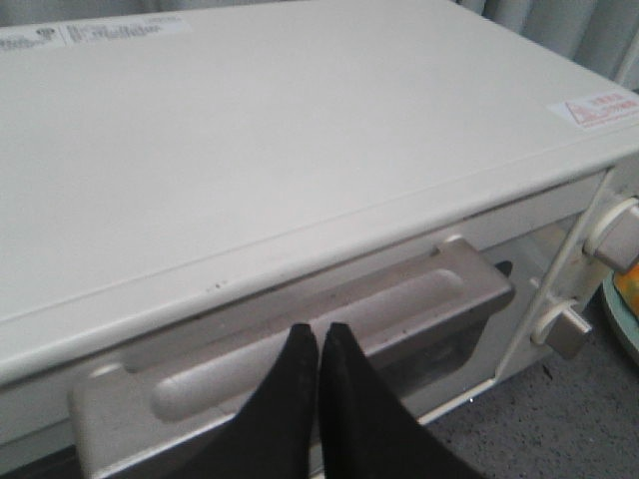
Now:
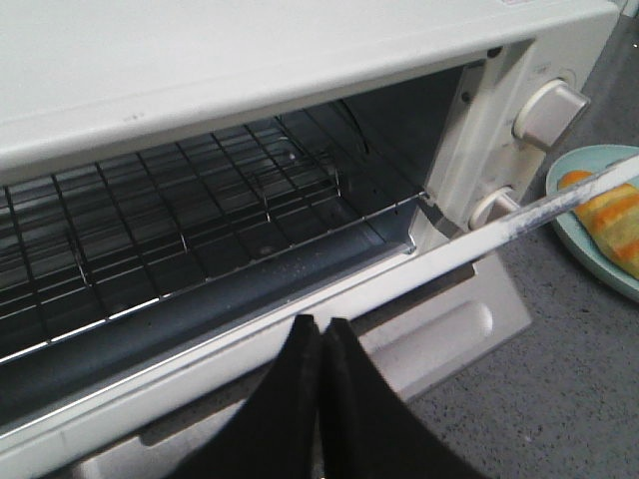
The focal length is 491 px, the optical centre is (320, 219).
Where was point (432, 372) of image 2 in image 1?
out of view
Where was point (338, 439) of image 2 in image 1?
on the gripper
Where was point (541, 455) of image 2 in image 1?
out of view
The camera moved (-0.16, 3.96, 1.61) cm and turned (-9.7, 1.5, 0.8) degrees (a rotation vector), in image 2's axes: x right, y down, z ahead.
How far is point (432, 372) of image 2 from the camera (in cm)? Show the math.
In image 1: out of view, so can't triangulate
Depth ~ 27.5 cm
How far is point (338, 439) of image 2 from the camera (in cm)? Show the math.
In image 1: it moves with the camera, so can't triangulate
Depth ~ 7.5 cm
